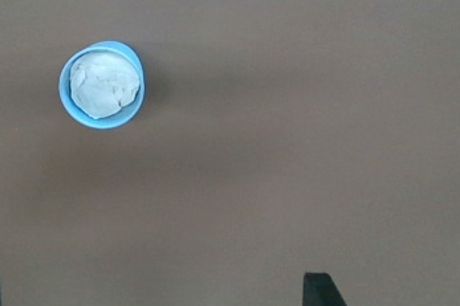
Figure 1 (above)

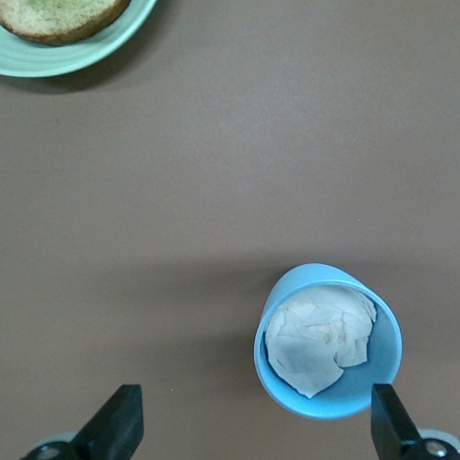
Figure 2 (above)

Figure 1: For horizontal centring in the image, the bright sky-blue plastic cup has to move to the right.
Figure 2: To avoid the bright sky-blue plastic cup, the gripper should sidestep left.
